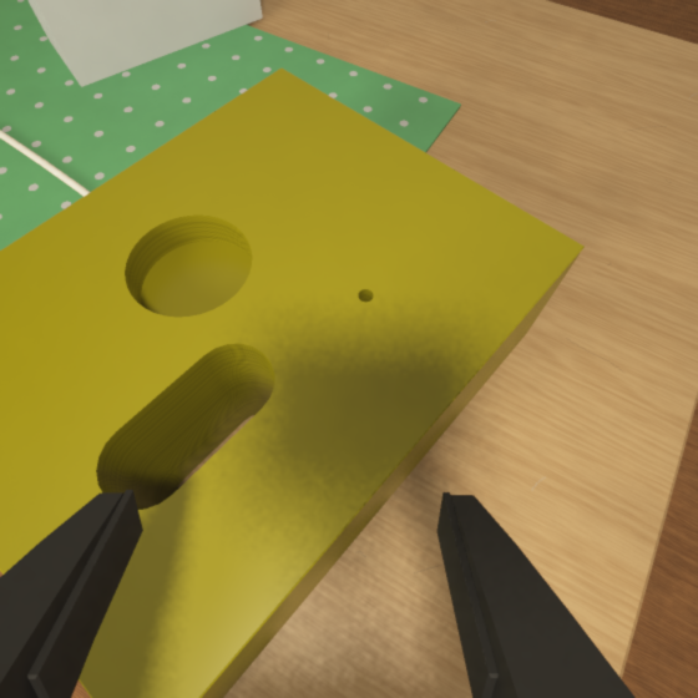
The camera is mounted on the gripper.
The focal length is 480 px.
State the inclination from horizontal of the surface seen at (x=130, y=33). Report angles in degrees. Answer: 90
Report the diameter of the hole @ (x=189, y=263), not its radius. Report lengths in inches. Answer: 2
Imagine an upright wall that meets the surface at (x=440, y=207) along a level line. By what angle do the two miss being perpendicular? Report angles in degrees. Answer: 0
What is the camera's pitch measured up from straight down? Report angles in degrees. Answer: 27
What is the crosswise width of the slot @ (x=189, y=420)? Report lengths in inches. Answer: 1
